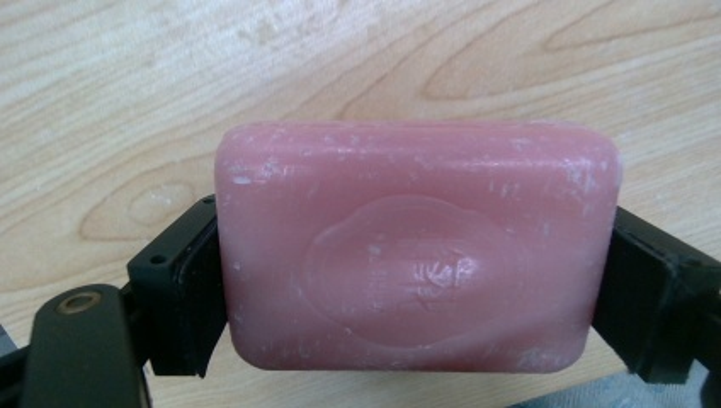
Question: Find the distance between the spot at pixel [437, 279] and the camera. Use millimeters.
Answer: 69mm

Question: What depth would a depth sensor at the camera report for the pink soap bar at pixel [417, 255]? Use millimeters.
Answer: 67mm

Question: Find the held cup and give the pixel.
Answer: Not in frame

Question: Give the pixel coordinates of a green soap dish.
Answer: Not in this picture

